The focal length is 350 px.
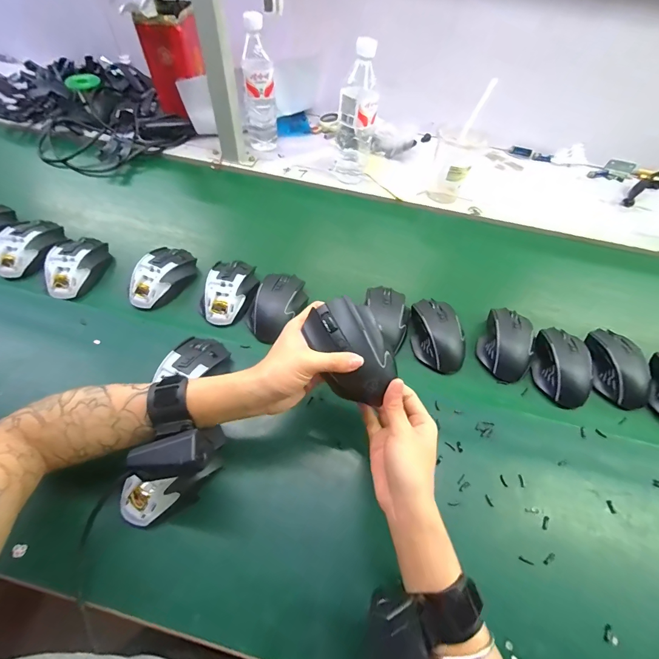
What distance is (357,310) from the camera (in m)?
0.347

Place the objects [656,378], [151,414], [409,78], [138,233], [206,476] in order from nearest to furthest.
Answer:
[151,414] → [206,476] → [656,378] → [138,233] → [409,78]

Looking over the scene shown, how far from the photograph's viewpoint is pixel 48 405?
319 mm

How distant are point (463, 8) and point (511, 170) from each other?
0.332m

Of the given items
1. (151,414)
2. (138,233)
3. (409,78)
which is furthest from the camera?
(409,78)

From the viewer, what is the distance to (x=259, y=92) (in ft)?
2.196

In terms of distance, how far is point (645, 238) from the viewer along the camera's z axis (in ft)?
2.193

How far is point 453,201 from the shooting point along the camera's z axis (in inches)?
27.75

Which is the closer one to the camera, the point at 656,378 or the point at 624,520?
the point at 624,520

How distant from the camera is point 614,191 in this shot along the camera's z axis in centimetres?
76.4

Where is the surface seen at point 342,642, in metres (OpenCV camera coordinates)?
(0.012, 0.278, 0.308)

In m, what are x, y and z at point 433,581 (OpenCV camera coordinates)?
(0.084, 0.204, 0.281)

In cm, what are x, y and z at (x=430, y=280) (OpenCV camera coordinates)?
(24.3, -11.7, 83.6)

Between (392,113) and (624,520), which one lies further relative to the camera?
(392,113)

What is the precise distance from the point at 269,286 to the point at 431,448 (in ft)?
1.011

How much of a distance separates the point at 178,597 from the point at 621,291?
0.786 meters

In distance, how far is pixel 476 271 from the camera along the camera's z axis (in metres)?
0.772

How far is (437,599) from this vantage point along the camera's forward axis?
0.276 metres

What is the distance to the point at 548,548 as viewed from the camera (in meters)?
0.369

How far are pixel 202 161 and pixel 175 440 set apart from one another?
0.625 m

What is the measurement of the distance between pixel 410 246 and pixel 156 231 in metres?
0.545

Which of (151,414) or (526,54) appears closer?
(151,414)

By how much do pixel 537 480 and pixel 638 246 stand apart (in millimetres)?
541
